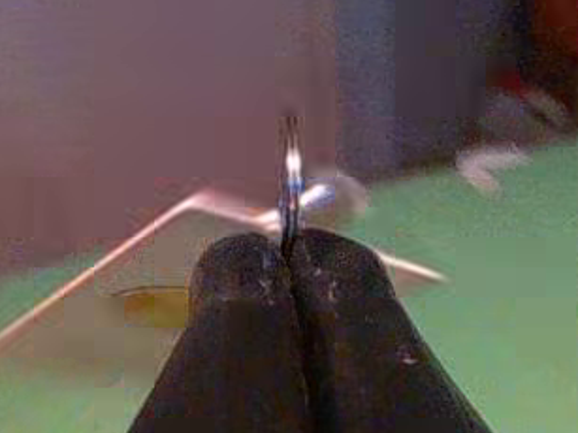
Input: Distance of the spot at pixel (251, 337) from the lens?
Output: 2.8 inches
Input: From the camera, how far is the spot at pixel (290, 232)?
Output: 4.3 inches
Input: What's the depth of the spot at pixel (360, 354) in this frame?
Output: 2.8 inches
Input: What's the z-distance of the spot at pixel (403, 364) from the camera?
Output: 2.8 inches
Input: At what distance from the camera does the spot at pixel (298, 309) appear?
Output: 3.2 inches
Input: Is the spot at pixel (157, 418) located more distant from the camera compared to the spot at pixel (548, 328)? Yes or no?
Output: no
